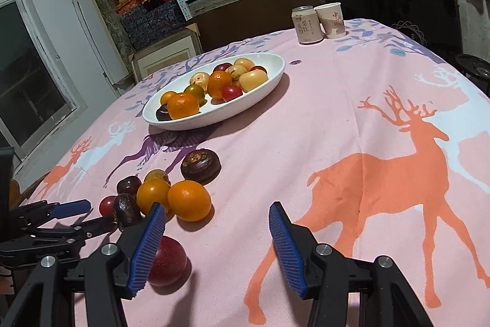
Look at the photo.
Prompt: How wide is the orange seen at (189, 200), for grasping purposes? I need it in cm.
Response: Around 3.4 cm across.

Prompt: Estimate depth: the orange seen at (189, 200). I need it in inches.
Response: The camera is 6.9 in from the orange seen at (189, 200).

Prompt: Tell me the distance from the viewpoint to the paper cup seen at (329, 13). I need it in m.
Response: Approximately 0.395 m.

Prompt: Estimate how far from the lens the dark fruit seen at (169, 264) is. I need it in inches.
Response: Somewhere near 5.2 in.

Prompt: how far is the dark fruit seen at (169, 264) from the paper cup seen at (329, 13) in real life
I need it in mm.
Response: They're about 557 mm apart.

